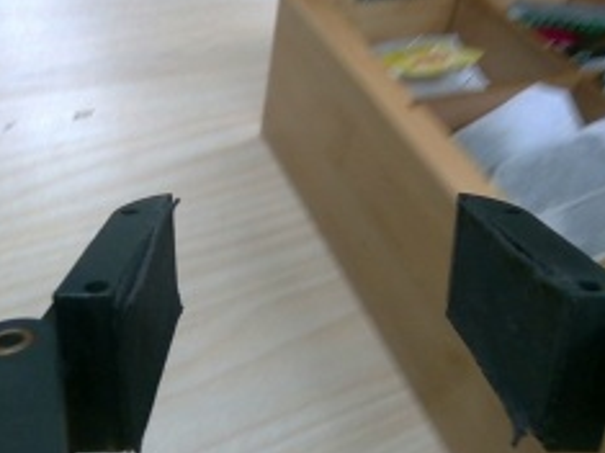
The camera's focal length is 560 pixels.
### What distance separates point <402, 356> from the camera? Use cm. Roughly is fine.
19

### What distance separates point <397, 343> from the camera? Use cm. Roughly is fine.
19

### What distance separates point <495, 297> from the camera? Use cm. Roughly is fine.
9

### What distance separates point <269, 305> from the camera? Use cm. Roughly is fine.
21

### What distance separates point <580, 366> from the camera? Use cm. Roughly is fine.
7

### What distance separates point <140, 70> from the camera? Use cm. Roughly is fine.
28

